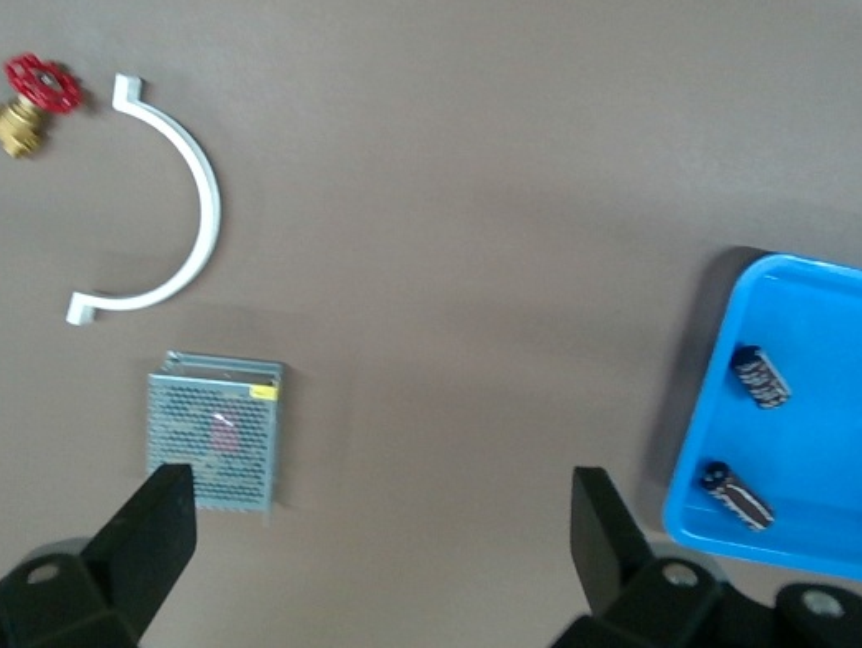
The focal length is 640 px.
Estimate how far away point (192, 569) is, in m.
0.569
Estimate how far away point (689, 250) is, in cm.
52.6
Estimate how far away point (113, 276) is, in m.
0.518
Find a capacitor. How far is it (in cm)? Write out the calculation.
Position in the image: (760, 376)
Edges: (737, 349), (781, 405)
Size in pixels = √((781 − 737)² + (405 − 349)²) = 71 px
True size ≈ 5.6 cm
Distance = focal length × true size ÷ size in pixels = 640 × 5.6 ÷ 71 = 50.5 cm
